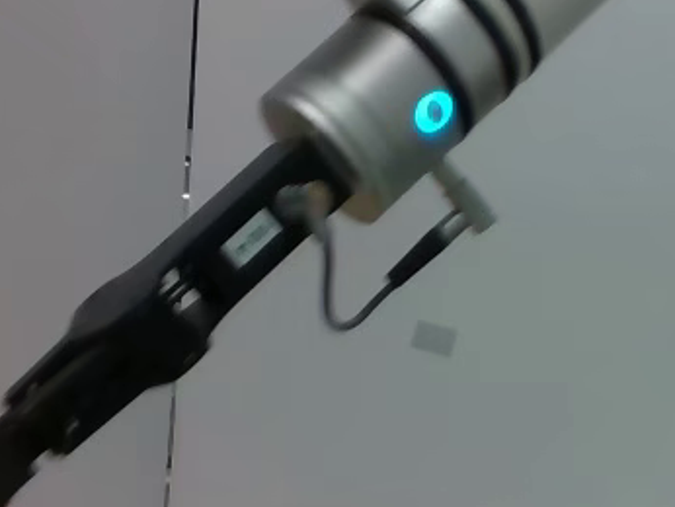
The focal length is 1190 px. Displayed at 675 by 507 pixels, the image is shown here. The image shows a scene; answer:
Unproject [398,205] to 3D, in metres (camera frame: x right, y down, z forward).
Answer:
(0.043, -0.034, 0.835)

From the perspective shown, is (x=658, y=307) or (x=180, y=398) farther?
(x=180, y=398)

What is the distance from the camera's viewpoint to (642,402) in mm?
768

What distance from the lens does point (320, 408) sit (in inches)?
33.12

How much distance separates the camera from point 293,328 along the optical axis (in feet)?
2.803

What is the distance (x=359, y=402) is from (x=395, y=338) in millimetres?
52

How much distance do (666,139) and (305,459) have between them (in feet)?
1.094

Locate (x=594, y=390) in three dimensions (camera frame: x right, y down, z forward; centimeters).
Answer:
(17.1, 9.2, 77.9)

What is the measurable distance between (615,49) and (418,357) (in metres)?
0.248

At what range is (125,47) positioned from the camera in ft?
2.714

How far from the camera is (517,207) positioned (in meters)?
0.809

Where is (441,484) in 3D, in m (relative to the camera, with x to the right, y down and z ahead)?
(0.071, 0.159, 0.806)

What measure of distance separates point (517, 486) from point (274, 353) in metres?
0.200

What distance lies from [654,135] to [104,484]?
43.5 cm

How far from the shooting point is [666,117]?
30.79 inches

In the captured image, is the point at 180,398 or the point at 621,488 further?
the point at 180,398

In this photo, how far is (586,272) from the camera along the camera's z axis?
789 mm

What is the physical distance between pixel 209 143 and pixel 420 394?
245 millimetres

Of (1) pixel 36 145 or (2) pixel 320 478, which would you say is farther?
(2) pixel 320 478

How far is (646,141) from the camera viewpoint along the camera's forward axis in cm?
78.5

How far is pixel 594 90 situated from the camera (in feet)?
2.624
